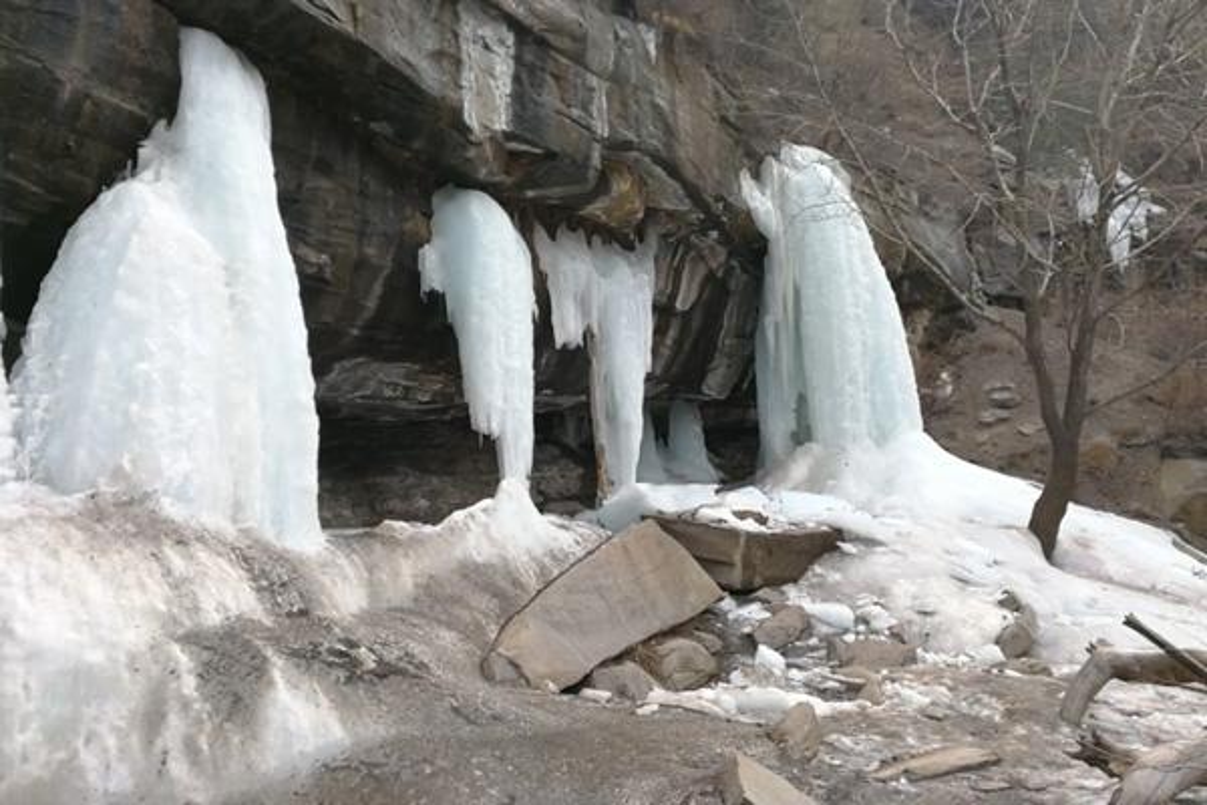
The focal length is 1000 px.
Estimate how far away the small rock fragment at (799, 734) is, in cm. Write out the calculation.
Edges: (777, 747), (815, 709)
Physical span ≈ 26.0 cm
Span in pixels = sqrt((815 - 777)^2 + (747 - 709)^2) = 54 px
Depth = focal length * physical span / span in pixels = 1000 * 26.0 / 54 = 481.5 cm
